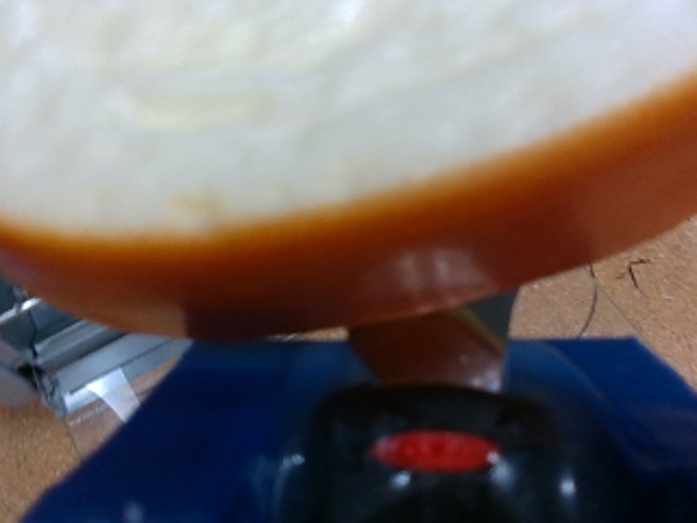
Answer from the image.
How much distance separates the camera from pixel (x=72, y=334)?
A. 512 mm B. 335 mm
B
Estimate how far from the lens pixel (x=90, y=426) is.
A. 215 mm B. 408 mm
B
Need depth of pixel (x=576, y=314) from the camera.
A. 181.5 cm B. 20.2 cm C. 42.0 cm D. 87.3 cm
C
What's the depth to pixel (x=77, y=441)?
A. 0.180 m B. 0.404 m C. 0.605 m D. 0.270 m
B
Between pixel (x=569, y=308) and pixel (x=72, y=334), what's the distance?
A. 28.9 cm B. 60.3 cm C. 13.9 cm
A
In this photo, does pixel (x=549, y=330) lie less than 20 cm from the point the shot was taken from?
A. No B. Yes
A
